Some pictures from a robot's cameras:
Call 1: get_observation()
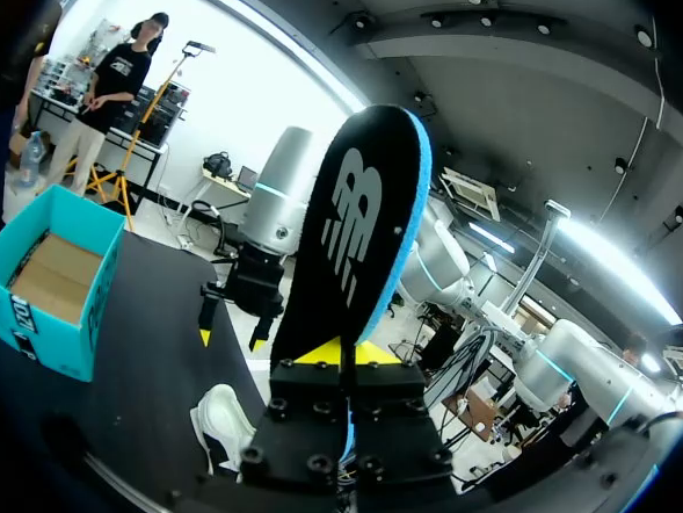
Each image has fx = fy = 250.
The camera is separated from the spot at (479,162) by 401 cm.
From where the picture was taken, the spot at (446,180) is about 407 cm away.
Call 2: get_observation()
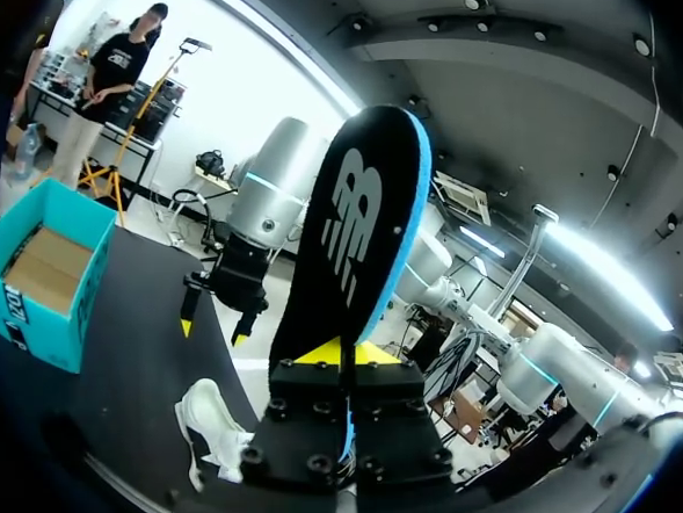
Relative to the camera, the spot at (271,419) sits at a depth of 6 cm.
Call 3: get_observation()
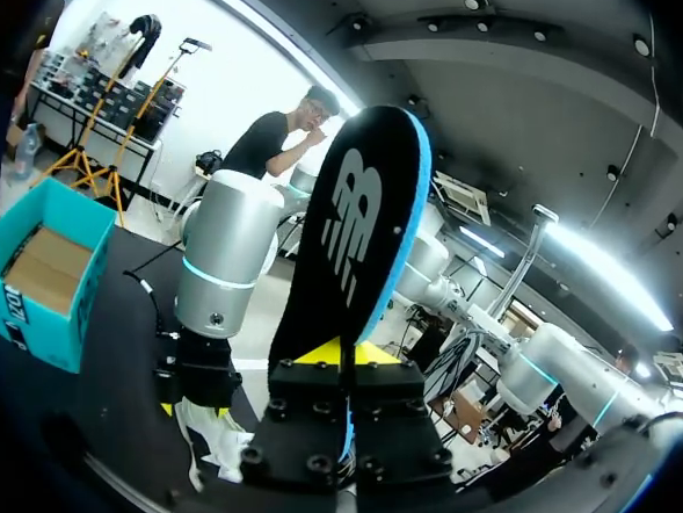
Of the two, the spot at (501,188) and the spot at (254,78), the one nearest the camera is the spot at (254,78).
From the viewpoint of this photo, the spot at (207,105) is 225 cm away.
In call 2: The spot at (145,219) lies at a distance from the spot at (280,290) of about 191 cm.
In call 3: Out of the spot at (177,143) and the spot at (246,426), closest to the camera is the spot at (246,426).
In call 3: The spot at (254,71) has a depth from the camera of 231 cm.
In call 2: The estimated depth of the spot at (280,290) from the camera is 301 cm.
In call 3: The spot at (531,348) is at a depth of 36 cm.
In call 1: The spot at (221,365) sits 51 cm from the camera.
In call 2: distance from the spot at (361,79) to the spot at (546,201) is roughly 366 cm
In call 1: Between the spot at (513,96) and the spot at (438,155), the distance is 284 cm.
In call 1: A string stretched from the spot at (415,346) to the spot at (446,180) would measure 358 cm.
